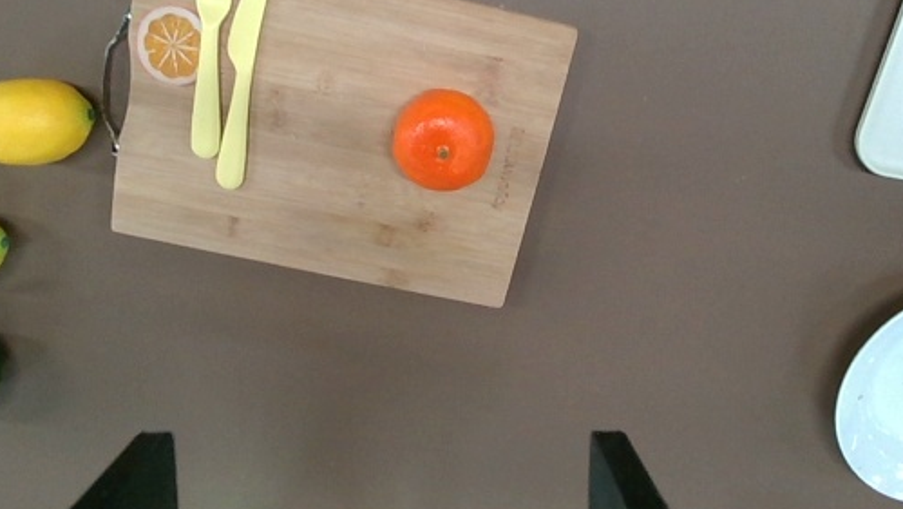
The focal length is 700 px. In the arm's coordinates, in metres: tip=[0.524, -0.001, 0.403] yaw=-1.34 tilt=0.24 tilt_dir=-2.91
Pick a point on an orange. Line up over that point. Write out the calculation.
Orange: at (446, 136)
Going straight down, the gripper lands at: (413, 109)
Gap right in the picture ≈ 0.022 m
Gap up in the picture ≈ -0.015 m
Picture right, in the arm's axes = (cos(yaw), sin(yaw)) = (cos(-1.34), sin(-1.34)) = (0.229, -0.973)
Picture up, in the arm's axes = (-sin(yaw), cos(yaw)) = (0.973, 0.229)
Move = gap right × picture right + gap up × picture up = 0.022 × (0.229, -0.973) + (-0.015) × (0.973, 0.229) = (-0.010, -0.025) m
Goal = tip + move = (0.524, -0.001) + (-0.010, -0.025) = (0.514, -0.026) m
Distance to move = √((-0.010)² + (-0.025)²) = 0.027 m
Lined up before moving (within 0.02 m)? 0.027 ≥ 0.02, so no
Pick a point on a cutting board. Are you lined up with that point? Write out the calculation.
Cutting board: at (324, 201)
Going straight down, the gripper lands at: (413, 109)
Gap right in the picture ≈ -0.075 m
Gap up in the picture ≈ -0.082 m
Picture right, in the arm's axes = (cos(yaw), sin(yaw)) = (cos(-1.34), sin(-1.34)) = (0.229, -0.973)
Picture up, in the arm's axes = (-sin(yaw), cos(yaw)) = (0.973, 0.229)
Move = gap right × picture right + gap up × picture up = -0.075 × (0.229, -0.973) + (-0.082) × (0.973, 0.229) = (-0.097, 0.054) m
Goal = tip + move = (0.524, -0.001) + (-0.097, 0.054) = (0.427, 0.053) m
Distance to move = √((-0.097)² + 0.054²) = 0.111 m
Lined up (within 0.02 m)? 0.111 ≥ 0.02, so no
